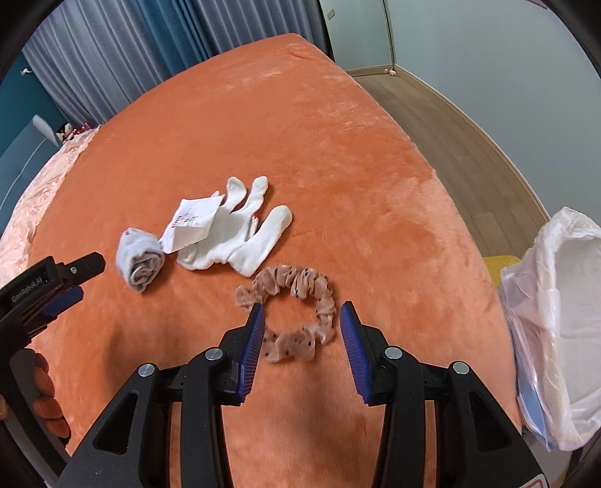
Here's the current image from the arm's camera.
Check whether the distance from the camera to the surface at column 325, row 186 is below 9 cm.
=> no
between the surface at column 251, row 107 and the surface at column 271, row 396 which is further from camera
=> the surface at column 251, row 107
What's the distance to the surface at column 443, row 390 from the camera position? A rough figure will do.
=> 6 cm
